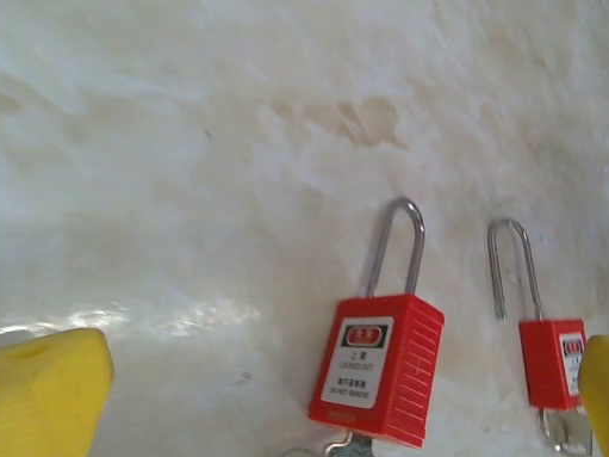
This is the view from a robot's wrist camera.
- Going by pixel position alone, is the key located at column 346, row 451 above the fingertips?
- no
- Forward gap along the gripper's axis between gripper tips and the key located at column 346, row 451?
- ~1.2 inches
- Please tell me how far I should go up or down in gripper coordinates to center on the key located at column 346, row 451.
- down 2.9 inches
